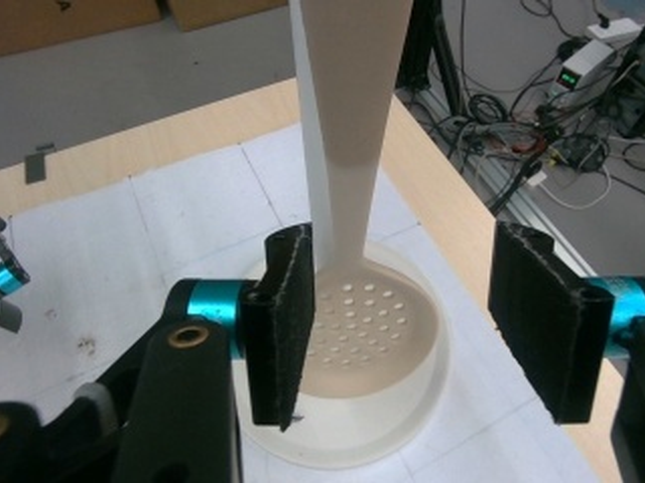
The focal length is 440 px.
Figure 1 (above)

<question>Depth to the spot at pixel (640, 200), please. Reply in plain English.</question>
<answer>It's roughly 121.9 centimeters from the lens.</answer>
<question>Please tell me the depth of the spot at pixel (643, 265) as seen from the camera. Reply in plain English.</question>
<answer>Approximately 111.4 centimeters.</answer>
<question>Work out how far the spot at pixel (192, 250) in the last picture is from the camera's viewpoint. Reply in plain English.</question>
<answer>44.9 centimeters, roughly.</answer>
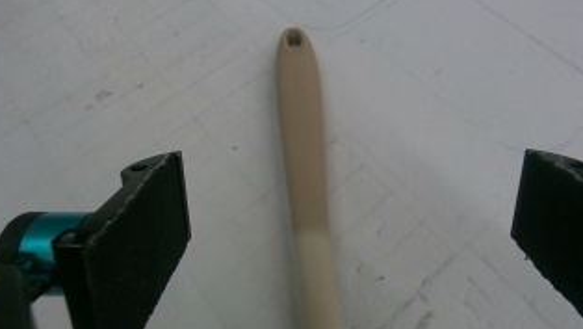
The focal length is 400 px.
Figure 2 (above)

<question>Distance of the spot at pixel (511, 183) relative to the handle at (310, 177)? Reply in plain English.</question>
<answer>About 9.6 centimeters.</answer>
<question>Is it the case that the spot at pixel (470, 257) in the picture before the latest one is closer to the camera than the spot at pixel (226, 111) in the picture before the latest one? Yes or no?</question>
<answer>yes</answer>
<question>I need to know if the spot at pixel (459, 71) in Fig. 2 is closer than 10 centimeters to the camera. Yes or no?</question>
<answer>no</answer>
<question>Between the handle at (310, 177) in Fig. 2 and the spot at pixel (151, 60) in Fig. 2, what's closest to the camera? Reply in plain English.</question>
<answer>It's the handle at (310, 177) in Fig. 2.</answer>
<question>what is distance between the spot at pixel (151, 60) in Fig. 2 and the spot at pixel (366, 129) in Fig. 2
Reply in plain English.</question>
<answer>Around 12.5 centimeters, point to point.</answer>
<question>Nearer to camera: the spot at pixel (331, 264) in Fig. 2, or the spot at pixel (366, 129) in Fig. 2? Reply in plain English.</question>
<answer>Should be the spot at pixel (331, 264) in Fig. 2.</answer>
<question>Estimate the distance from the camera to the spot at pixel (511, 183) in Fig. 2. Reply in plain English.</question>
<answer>Roughly 18.6 centimeters.</answer>
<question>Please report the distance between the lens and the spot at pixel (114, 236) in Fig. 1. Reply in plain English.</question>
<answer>That's 46.1 centimeters.</answer>
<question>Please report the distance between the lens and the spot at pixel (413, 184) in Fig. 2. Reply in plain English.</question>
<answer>About 18.8 centimeters from the camera.</answer>
